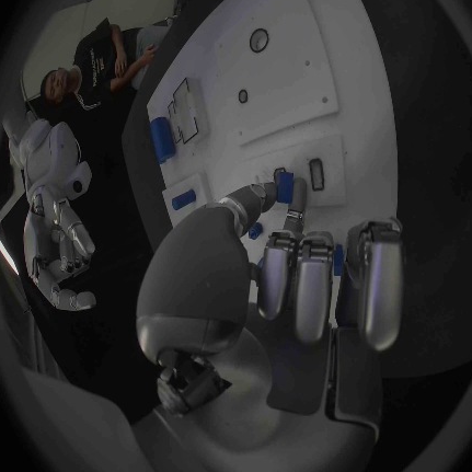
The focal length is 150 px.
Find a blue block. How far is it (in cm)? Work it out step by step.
Location: (160, 130)
Opposite edges: (157, 118), (167, 158)
Size in pixels = √((167 - 157)² + (158 - 118)²) = 41 px
Physical size ≈ 6.0 cm
Depth = focal length · physical size / size in pixels = 150 · 6.0 / 41 = 22.0 cm
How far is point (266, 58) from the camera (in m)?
0.113
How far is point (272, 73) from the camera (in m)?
0.116
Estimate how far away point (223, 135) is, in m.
0.176
